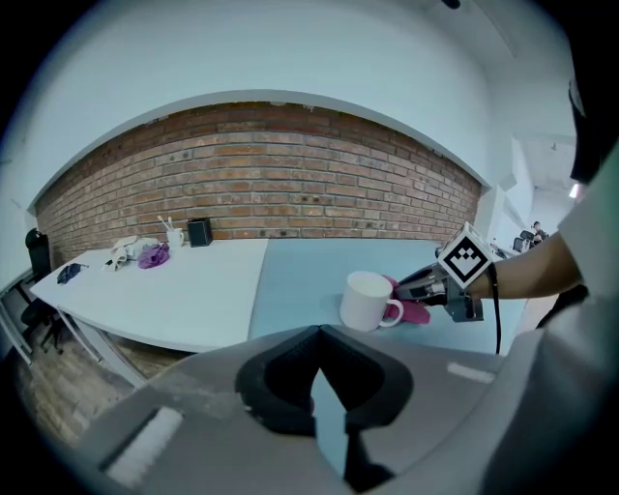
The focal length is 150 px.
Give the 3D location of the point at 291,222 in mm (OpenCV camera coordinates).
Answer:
(-102, -147, 716)

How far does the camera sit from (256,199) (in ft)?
2.10

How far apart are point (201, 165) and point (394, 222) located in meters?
1.09

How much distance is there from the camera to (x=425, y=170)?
2.394ft

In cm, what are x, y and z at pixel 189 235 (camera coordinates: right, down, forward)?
(-54.1, -7.4, 52.9)

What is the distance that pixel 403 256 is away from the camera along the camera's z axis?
59.9 cm

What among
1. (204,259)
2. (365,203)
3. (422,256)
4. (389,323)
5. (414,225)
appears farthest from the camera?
(414,225)

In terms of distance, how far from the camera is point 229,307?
273mm

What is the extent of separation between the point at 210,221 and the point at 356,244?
742mm

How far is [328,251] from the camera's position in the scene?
602mm

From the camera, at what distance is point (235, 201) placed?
2.041ft

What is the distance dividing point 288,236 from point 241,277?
397mm

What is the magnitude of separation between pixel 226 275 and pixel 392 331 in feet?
1.44

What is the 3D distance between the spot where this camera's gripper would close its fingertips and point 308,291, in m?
0.25

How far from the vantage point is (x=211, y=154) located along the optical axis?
0.51 meters

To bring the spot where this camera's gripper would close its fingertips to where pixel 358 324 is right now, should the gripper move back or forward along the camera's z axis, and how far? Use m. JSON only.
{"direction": "forward", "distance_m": 0.125}

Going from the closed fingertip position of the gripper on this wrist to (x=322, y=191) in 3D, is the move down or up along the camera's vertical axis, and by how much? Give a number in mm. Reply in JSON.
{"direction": "up", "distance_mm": 352}

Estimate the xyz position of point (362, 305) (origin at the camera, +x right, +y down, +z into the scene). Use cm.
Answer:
(8.1, 8.7, 22.1)

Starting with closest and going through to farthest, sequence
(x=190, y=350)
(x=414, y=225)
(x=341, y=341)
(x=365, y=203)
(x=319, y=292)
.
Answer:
(x=341, y=341) → (x=190, y=350) → (x=319, y=292) → (x=365, y=203) → (x=414, y=225)

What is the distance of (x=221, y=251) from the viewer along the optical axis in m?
0.53

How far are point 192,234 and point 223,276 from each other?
13.62 inches

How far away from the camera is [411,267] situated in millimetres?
506

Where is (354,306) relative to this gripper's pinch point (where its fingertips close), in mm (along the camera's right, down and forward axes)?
(63, 39, 120)

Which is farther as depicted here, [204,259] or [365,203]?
[365,203]

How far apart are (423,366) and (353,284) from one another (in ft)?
0.65

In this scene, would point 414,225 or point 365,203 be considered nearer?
point 365,203

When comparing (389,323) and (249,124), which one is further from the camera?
(249,124)
